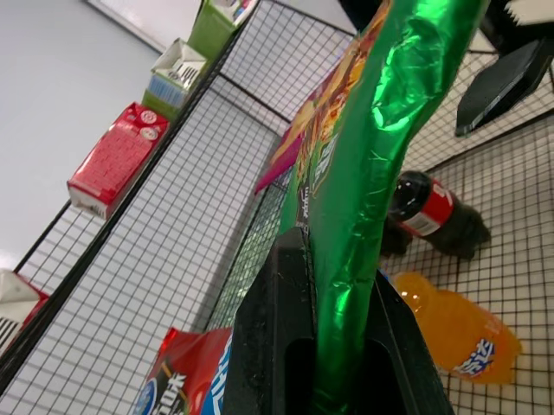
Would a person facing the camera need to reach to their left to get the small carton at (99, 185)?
no
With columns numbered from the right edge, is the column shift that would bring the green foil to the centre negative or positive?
positive
